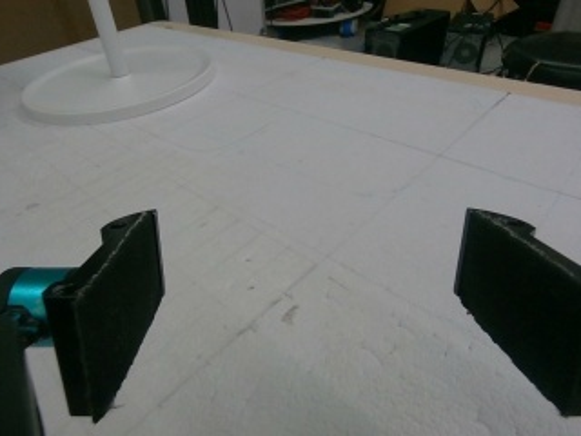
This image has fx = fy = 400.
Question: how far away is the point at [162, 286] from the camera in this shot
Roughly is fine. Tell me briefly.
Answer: Roughly 106 mm.

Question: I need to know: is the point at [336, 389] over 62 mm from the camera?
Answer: Yes.

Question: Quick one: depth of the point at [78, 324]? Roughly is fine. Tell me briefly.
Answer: It's about 62 mm away.

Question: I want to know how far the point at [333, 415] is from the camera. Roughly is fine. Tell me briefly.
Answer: I'd say 143 mm.

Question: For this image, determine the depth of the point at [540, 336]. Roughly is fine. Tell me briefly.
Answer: It's about 76 mm away.

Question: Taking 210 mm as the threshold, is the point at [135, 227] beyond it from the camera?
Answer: No.

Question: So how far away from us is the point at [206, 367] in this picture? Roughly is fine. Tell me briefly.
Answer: 159 mm or so.

